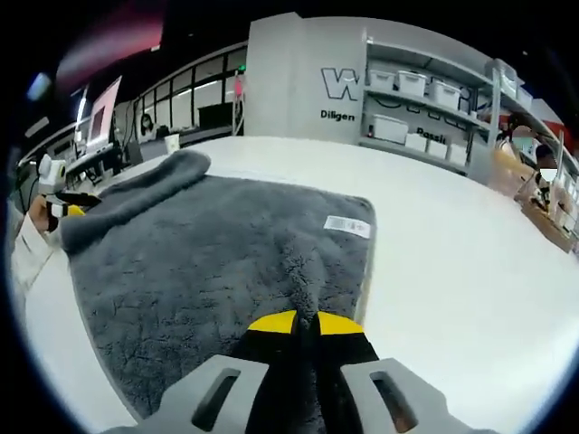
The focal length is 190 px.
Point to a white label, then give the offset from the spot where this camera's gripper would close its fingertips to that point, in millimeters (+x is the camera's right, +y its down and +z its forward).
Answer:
(348, 226), offset (45, -54, 87)

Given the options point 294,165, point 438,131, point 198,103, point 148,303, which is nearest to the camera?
point 148,303

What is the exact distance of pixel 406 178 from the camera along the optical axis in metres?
0.438

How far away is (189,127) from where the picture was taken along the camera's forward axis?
99.99 inches

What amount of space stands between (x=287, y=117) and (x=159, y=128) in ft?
6.665

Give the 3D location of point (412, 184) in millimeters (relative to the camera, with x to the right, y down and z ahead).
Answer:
(275, -98, 400)

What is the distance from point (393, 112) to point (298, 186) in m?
2.430

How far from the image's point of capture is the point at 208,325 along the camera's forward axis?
108 mm

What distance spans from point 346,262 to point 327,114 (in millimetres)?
2607

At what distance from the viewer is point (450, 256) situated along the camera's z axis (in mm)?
180

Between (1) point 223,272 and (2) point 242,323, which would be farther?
(1) point 223,272

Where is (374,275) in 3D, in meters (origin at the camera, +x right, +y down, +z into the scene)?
(0.067, 0.045, 0.159)

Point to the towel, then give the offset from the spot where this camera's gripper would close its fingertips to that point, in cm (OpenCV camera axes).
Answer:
(208, 253), offset (-9.9, -2.8, 4.2)

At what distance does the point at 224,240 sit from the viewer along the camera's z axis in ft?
0.618

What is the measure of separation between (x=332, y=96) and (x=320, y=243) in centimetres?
261.4

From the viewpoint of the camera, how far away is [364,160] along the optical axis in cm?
56.5

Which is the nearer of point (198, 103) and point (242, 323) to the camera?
point (242, 323)

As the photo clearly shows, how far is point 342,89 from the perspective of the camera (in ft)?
6.593

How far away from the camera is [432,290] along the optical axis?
0.459 ft
